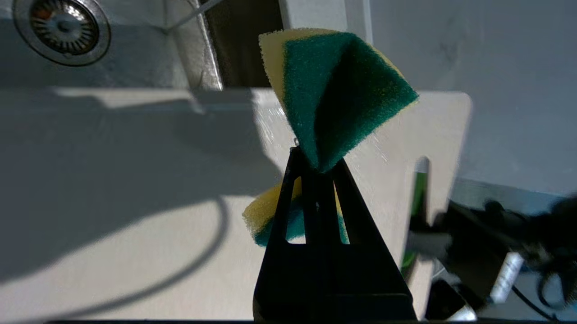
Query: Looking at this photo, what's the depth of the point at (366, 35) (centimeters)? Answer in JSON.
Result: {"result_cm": 57.6}
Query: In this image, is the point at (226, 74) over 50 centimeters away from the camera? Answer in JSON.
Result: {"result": true}
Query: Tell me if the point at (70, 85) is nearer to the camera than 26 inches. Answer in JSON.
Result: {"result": true}
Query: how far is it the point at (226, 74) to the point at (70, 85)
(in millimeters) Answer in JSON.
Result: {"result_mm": 292}
